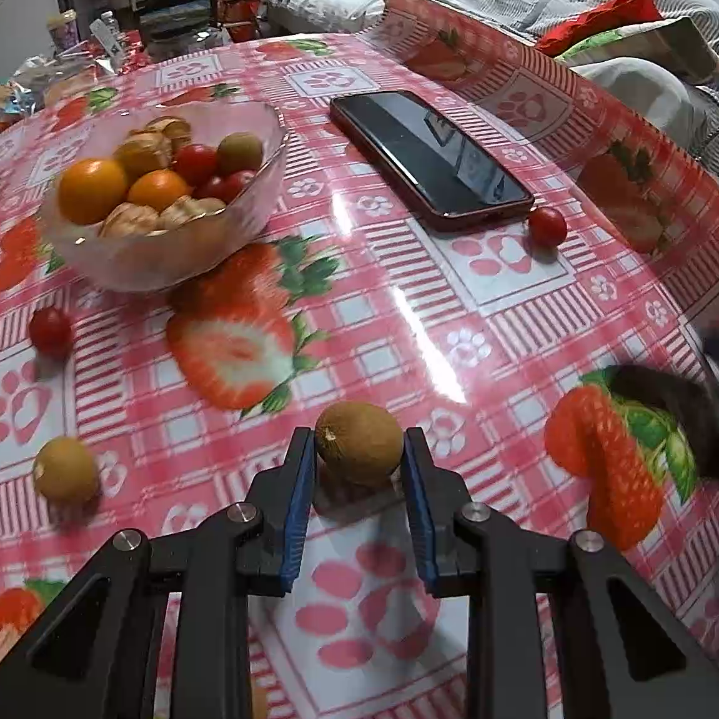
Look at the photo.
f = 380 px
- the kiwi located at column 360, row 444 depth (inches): 4.1
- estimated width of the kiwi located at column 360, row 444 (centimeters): 2.4
